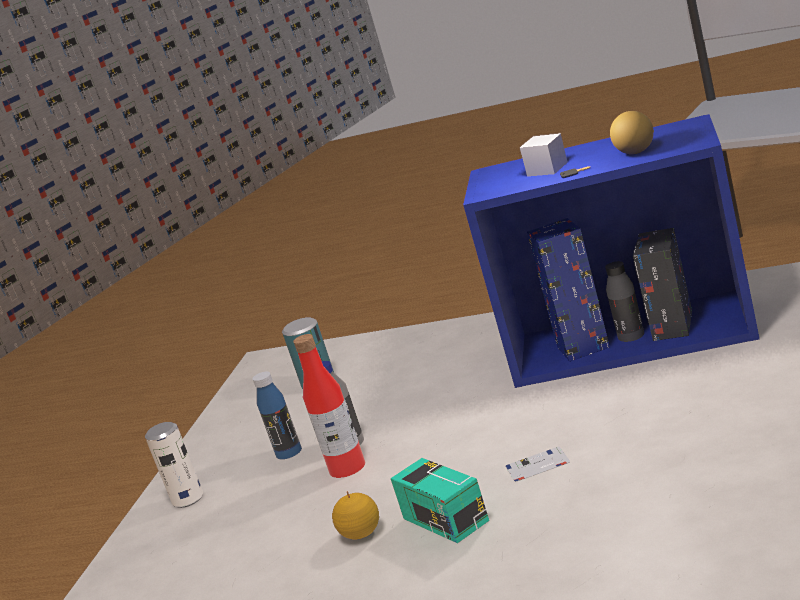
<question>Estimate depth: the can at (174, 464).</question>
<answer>2.01m.</answer>
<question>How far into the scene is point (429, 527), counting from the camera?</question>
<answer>1.77m.</answer>
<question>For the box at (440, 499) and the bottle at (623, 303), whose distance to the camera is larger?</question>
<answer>The bottle.</answer>
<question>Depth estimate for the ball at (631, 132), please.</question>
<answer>1.93m.</answer>
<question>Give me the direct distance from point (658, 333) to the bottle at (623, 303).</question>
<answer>0.07m.</answer>
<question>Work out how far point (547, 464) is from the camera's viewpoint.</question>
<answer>1.84m.</answer>
